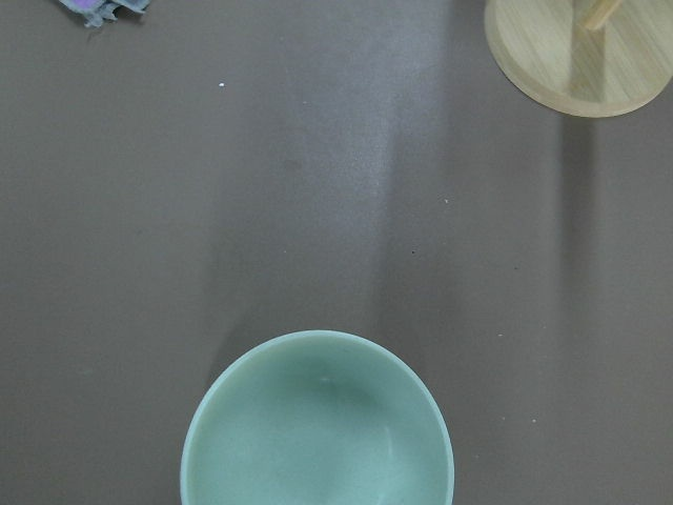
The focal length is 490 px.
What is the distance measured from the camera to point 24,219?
323 millimetres

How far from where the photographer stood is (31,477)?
0.933ft

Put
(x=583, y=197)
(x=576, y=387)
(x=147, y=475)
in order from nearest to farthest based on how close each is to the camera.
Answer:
1. (x=147, y=475)
2. (x=576, y=387)
3. (x=583, y=197)

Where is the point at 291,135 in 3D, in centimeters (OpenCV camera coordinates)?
(-3.3, -8.2, 34.5)

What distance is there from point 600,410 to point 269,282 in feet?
0.74

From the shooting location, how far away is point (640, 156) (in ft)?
1.15

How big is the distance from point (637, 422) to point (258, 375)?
239 mm

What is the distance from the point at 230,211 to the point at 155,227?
0.167 feet

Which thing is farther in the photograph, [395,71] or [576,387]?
[395,71]

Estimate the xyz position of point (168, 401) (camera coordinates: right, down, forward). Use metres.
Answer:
(-0.104, 0.092, 0.298)

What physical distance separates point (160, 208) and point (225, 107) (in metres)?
0.09

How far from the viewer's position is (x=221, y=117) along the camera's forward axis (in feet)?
1.14

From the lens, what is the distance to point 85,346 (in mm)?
304

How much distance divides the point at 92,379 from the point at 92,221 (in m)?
0.10

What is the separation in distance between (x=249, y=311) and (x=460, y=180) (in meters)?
0.17

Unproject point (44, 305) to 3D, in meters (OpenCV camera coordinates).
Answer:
(-0.187, 0.035, 0.309)

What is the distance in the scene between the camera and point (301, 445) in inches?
11.44

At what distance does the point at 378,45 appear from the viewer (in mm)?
366

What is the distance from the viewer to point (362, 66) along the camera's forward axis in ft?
1.18

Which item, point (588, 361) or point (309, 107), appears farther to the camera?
point (309, 107)

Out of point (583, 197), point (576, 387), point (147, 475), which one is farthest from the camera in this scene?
point (583, 197)

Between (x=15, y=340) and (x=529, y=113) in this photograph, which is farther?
(x=529, y=113)

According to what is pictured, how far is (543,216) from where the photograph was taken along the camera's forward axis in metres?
0.34
